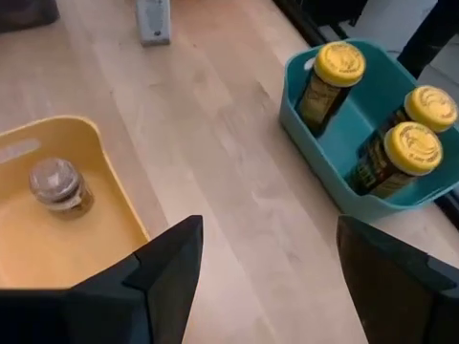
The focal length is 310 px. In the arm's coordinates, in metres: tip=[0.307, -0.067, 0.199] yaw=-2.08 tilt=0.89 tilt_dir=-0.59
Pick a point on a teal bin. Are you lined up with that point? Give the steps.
Teal bin: at (353, 186)
Where the gripper would land, going straight down: (230, 305)
Gap right in the picture ≈ 0.130 m
Gap up in the picture ≈ 0.118 m
Picture right, in the arm's axes = (cos(yaw), sin(yaw)) = (cos(-2.08), sin(-2.08)) = (-0.487, -0.873)
Picture up, in the arm's axes = (-sin(yaw), cos(yaw)) = (0.873, -0.487)
Move = gap right × picture right + gap up × picture up = 0.130 × (-0.487, -0.873) + 0.118 × (0.873, -0.487) = (0.040, -0.171) m
Target = tip + move = (0.307, -0.067) + (0.040, -0.171) = (0.347, -0.238) m
Length of the move = √(0.040² + (-0.171)²) = 0.176 m
Lined up (within 0.02 m)? 0.176 ≥ 0.02, so no
